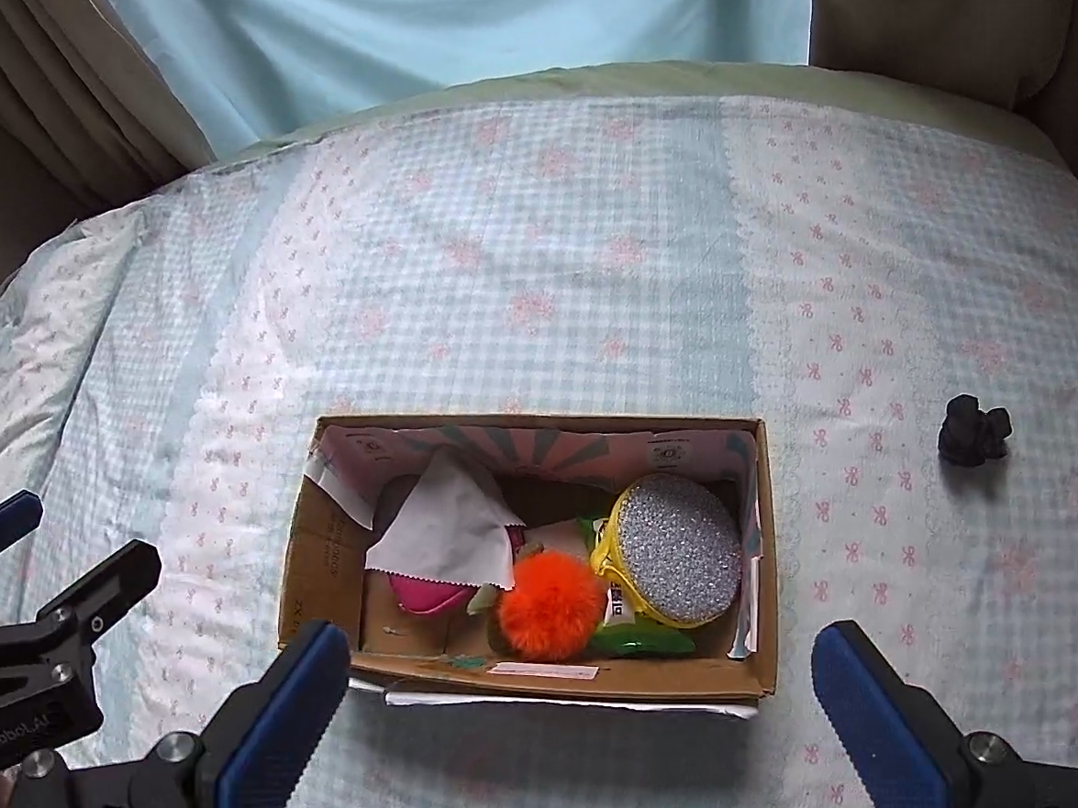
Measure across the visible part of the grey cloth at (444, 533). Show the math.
Physical size ≈ 9.3 cm
Edges: (437, 582), (456, 455)
Apparent size = √((456 - 437)² + (582 - 455)²) = 128 px
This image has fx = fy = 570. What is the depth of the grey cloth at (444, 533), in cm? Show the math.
Depth = focal length × physical size / apparent size = 570 × 9.3 / 128 = 41.4 cm
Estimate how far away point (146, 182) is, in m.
0.85
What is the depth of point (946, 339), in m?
0.43
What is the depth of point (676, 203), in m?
0.53
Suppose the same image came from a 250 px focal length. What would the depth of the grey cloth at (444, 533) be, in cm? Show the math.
Depth = focal length × physical size / apparent size = 250 × 9.3 / 128 = 18.2 cm
